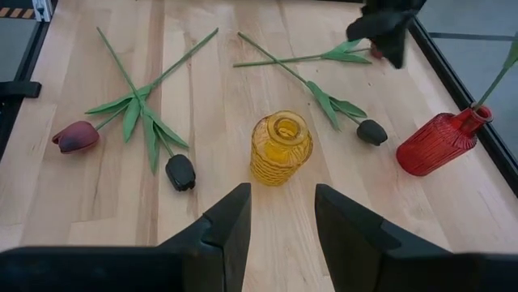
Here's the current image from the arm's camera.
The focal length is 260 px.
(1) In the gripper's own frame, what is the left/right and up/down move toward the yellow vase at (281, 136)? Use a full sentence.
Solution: The gripper should go 1.1 cm to the right and 3.3 cm down.
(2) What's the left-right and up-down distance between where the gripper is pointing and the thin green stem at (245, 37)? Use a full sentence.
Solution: Before approaching the thin green stem at (245, 37), the arm must first move 4.0 cm to the left and 7.6 cm up.
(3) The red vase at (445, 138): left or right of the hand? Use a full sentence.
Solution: For alignment with the red vase at (445, 138), the direction of travel is right.
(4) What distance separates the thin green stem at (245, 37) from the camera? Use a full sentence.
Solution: Looking through the camera, the thin green stem at (245, 37) is about 49.5 cm away.
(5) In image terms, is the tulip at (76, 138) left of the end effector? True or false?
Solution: true
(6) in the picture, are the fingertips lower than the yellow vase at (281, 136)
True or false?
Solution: True.
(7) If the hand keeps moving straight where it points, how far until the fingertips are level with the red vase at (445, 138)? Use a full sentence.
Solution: The fingertips would draw even with the red vase at (445, 138) after a forward move of 22.9 cm.
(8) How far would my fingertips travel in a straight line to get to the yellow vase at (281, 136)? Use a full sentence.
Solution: The straight-line distance between the gripper tips and the yellow vase at (281, 136) is 17.7 cm.
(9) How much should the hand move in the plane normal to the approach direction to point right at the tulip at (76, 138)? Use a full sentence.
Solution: It's 23.4 cm to the left and 4.5 cm down in the gripper's frame.
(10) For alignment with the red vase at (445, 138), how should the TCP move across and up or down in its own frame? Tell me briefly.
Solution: Move 23.2 cm to the right and 5.3 cm down.
